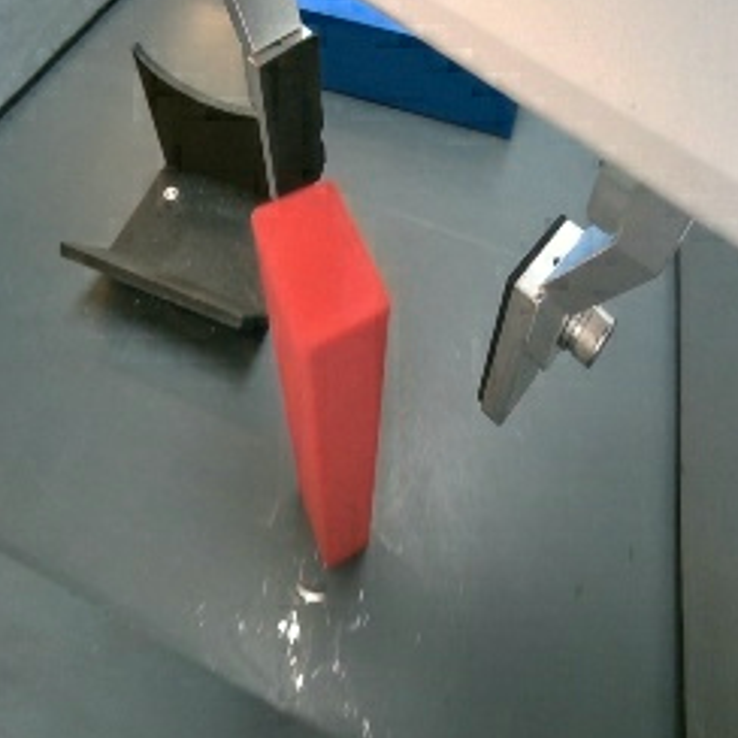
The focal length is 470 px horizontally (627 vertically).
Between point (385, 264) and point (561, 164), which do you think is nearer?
point (385, 264)

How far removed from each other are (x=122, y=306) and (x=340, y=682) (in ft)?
0.719

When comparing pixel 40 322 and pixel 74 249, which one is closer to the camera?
pixel 74 249

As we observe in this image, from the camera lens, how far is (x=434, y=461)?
26.8cm

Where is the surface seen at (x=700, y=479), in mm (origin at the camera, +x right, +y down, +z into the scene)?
(178, 44, 252)

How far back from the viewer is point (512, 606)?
0.237 meters

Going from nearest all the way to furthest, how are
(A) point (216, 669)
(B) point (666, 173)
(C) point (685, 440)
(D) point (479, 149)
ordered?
(B) point (666, 173), (A) point (216, 669), (C) point (685, 440), (D) point (479, 149)

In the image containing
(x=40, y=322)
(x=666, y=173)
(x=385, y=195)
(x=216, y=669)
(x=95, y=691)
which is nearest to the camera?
(x=666, y=173)

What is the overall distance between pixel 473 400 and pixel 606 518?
0.086 meters

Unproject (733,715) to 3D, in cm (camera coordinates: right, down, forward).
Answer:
(15.5, 11.0, 20.1)

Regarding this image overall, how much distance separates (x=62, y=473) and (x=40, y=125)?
24.3cm

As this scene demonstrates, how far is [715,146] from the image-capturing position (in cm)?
6.2

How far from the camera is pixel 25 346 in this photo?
289 mm

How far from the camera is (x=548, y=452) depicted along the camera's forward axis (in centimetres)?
27.2

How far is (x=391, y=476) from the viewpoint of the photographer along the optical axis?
26.3 centimetres

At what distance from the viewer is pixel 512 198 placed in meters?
0.356

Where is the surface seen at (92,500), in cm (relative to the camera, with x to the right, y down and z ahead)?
(-14.9, 5.3, 25.2)

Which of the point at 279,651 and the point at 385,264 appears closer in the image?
the point at 279,651

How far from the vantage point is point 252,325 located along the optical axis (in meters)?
0.276

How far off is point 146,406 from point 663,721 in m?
0.293

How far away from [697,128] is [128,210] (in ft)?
1.176

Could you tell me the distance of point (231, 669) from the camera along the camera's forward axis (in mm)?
221

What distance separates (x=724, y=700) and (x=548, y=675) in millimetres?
71
